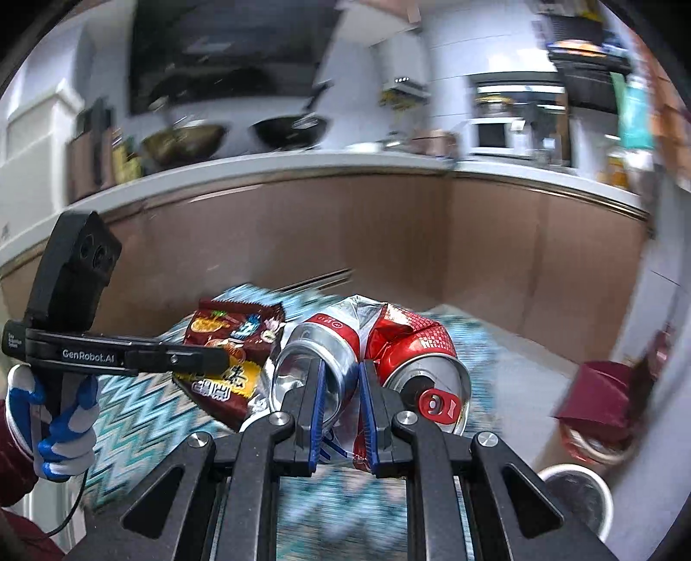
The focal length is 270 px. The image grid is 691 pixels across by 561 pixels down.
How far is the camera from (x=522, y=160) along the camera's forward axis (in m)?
1.09

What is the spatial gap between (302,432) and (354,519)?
0.20 meters

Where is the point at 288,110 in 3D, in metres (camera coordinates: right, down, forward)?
(-0.263, -0.946, 1.056)

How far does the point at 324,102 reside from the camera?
44.85 inches

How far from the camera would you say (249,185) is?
601 mm

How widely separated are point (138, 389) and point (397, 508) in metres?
0.41

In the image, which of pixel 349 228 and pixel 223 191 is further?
pixel 349 228

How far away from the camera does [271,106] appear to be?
100.3 cm

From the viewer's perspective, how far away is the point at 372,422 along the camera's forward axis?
0.07 meters

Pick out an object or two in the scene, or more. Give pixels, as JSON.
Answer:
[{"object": "white bin", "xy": [579, 496]}, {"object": "maroon box", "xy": [600, 397]}]

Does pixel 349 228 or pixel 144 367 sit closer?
pixel 144 367

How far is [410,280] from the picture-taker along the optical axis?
43.33 inches

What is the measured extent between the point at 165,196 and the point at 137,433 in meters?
0.50

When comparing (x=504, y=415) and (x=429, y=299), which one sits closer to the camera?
(x=504, y=415)

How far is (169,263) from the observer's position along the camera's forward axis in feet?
1.80

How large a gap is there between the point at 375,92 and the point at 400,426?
1796mm

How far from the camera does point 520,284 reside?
0.93 metres

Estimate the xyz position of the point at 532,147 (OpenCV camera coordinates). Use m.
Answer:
(1.030, -0.825, 0.979)
